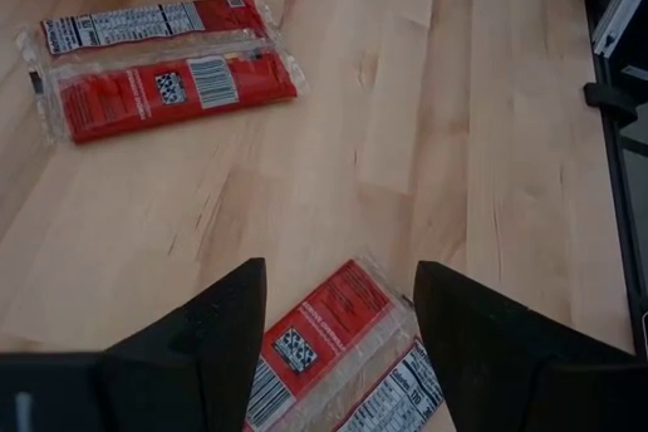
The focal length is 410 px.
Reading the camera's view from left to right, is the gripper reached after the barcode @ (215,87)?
Yes

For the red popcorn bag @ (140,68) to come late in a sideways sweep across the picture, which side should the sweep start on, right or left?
Right

